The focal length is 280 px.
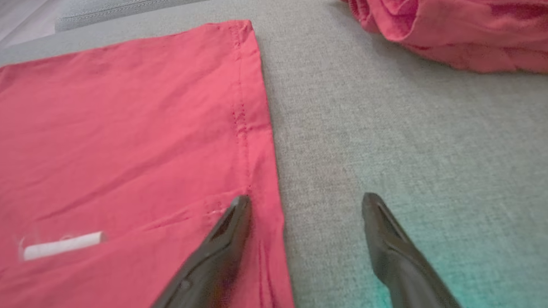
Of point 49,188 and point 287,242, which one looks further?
point 49,188

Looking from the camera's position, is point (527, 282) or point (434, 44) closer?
point (527, 282)

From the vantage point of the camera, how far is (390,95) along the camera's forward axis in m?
0.144

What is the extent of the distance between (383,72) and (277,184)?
3.84 inches

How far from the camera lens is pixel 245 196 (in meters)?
0.103

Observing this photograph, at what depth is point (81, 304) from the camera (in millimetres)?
89

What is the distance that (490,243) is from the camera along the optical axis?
0.088 m

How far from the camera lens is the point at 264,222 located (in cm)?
10.2

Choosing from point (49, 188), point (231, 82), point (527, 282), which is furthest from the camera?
point (231, 82)

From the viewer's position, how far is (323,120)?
0.450 ft

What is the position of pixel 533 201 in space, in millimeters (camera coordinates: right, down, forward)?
(102, 18, 95)

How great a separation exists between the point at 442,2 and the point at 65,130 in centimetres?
20.0

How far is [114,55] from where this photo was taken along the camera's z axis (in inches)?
7.85

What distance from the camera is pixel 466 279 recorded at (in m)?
0.082

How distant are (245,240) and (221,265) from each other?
1.8 cm

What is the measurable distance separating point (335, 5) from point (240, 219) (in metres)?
0.213

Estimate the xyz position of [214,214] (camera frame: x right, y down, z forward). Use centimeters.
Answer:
(-2.3, 2.3, 10.6)

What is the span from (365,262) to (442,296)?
0.034 meters

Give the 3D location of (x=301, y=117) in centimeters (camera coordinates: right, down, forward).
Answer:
(1.4, -1.8, 14.0)

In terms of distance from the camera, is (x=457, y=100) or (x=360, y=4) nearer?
(x=457, y=100)

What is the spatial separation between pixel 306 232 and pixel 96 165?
0.105 metres

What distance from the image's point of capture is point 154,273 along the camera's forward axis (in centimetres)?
9.4

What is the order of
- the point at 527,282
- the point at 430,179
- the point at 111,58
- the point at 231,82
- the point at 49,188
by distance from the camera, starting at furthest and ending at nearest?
1. the point at 111,58
2. the point at 231,82
3. the point at 49,188
4. the point at 430,179
5. the point at 527,282
